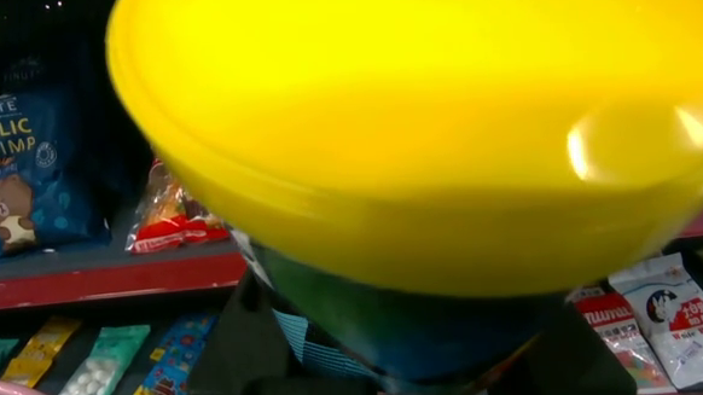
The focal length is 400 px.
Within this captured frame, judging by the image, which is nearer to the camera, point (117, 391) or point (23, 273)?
point (23, 273)

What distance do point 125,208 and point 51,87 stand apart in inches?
8.64

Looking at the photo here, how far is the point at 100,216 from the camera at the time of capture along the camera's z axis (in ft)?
2.08

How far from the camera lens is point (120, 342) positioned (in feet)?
3.20

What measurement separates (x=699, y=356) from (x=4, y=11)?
127.7cm

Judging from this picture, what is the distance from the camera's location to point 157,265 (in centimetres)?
51.2

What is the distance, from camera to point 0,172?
59.7cm

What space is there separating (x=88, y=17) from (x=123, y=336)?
743 millimetres

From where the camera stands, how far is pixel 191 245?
516 millimetres

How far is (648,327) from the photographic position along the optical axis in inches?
26.41

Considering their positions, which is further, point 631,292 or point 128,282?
point 631,292

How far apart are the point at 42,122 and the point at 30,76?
138 mm

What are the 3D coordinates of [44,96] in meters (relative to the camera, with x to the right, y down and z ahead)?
(-0.477, -0.158, 0.617)

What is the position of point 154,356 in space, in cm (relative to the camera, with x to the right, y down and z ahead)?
(-45.2, 36.7, 89.1)

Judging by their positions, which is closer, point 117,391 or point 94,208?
point 94,208

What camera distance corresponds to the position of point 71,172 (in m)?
0.62

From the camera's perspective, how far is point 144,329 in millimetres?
982
